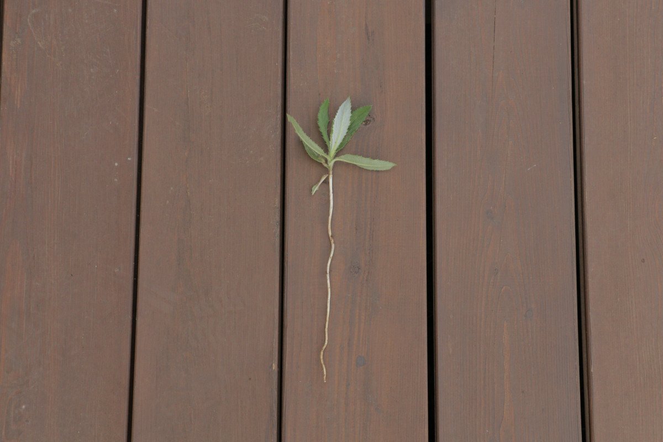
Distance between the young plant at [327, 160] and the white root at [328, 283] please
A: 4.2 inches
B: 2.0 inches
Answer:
A
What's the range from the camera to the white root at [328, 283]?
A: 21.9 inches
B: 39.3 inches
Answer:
A
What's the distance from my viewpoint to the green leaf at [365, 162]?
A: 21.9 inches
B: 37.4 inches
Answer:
A
